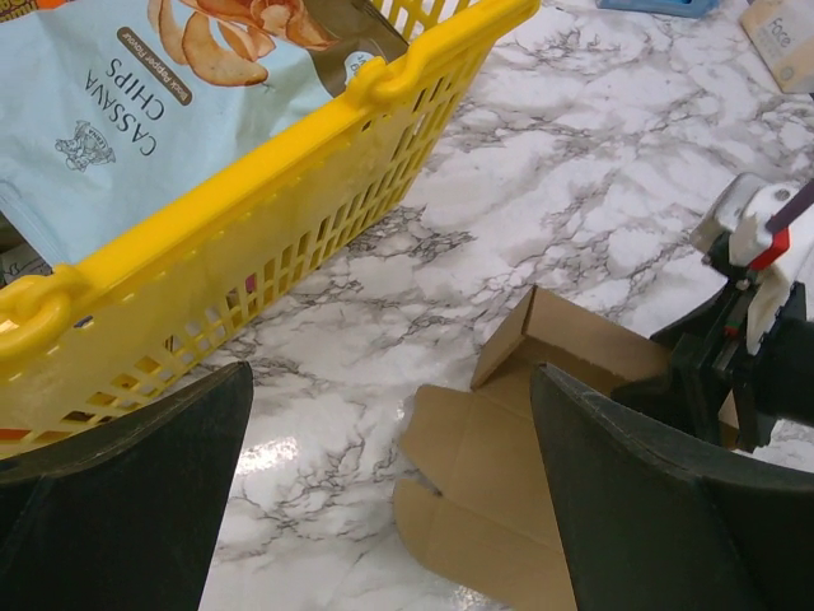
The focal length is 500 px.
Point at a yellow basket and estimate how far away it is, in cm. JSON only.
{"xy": [99, 334], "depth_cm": 21.3}
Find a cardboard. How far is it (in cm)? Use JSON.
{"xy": [485, 531], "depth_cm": 37.9}
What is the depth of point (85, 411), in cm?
27.6
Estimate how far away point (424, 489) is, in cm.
38.3
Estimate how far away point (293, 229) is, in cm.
29.6
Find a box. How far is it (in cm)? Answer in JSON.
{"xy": [779, 26], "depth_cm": 64.7}
